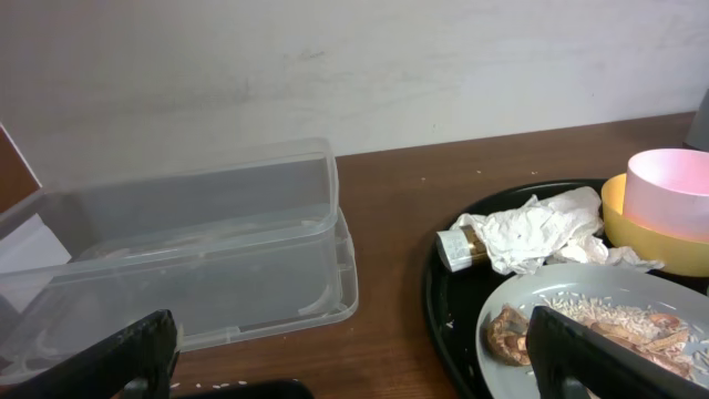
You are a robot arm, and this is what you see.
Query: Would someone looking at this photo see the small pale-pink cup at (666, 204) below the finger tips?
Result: No.
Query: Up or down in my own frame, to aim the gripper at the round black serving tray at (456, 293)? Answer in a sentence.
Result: To aim directly at the round black serving tray at (456, 293), the end effector must shift, in its own frame, down.
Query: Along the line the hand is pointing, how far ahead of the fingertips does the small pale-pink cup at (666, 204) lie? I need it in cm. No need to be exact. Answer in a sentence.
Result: To be level with the small pale-pink cup at (666, 204), the gripper must still advance 18 cm.
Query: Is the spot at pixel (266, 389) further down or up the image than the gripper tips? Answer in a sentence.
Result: In the image, the spot at pixel (266, 389) appears further down.
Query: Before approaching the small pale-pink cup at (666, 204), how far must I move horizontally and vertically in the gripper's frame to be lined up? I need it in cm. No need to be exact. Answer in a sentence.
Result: In gripper coordinates, pointing the fingers straight at the small pale-pink cup at (666, 204) calls for a shift of 25 cm to the right and 5 cm down.
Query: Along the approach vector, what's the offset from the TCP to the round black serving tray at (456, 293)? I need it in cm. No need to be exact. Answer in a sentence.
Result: The gripper's remaining advance to be level with the round black serving tray at (456, 293) is 18 cm.
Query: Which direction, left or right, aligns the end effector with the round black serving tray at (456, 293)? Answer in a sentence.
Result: The round black serving tray at (456, 293) is positioned to the gripper's right.
